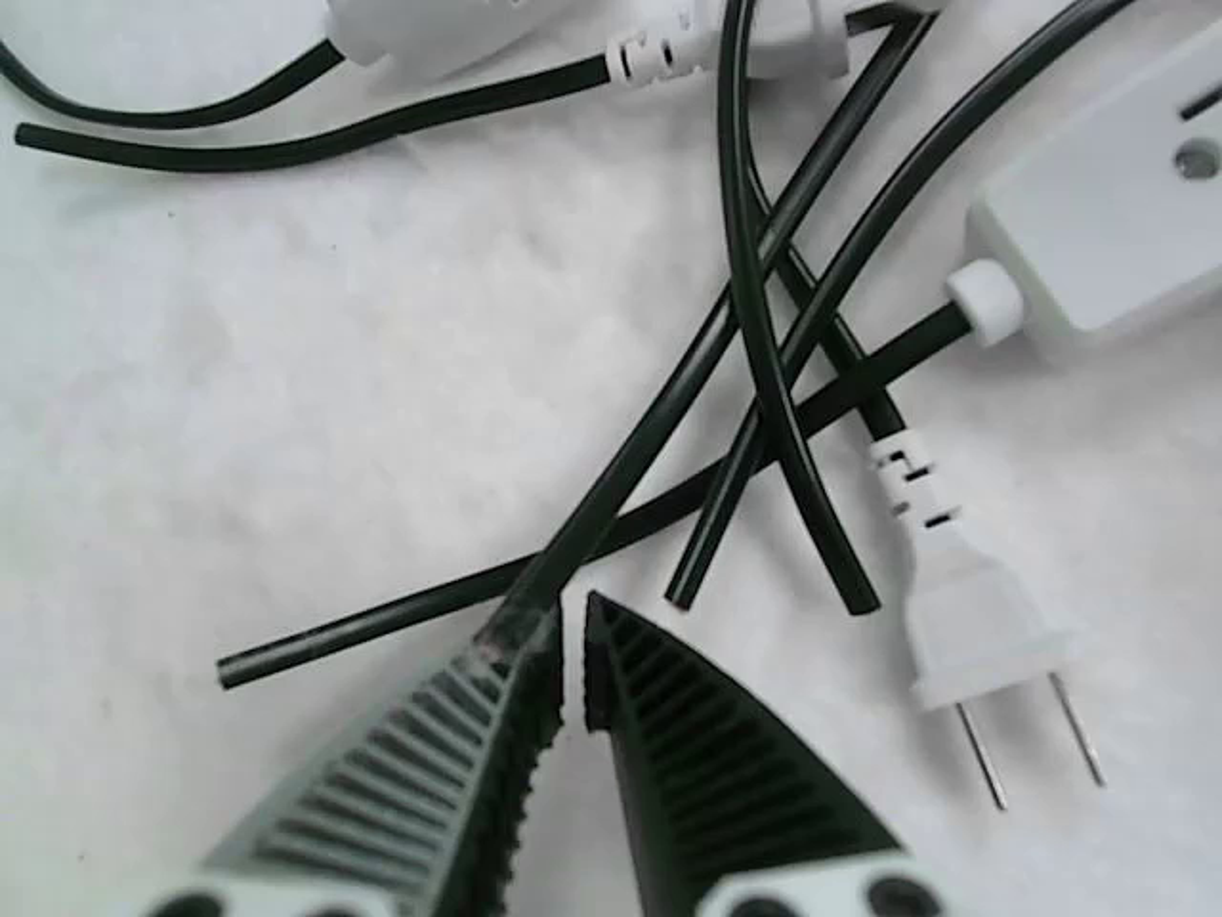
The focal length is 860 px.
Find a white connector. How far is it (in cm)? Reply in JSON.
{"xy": [1093, 237], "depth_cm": 11.1}
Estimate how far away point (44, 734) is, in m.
0.173
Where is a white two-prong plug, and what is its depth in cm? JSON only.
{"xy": [982, 640], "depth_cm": 11.9}
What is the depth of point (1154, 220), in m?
0.109
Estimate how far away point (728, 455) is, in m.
0.131
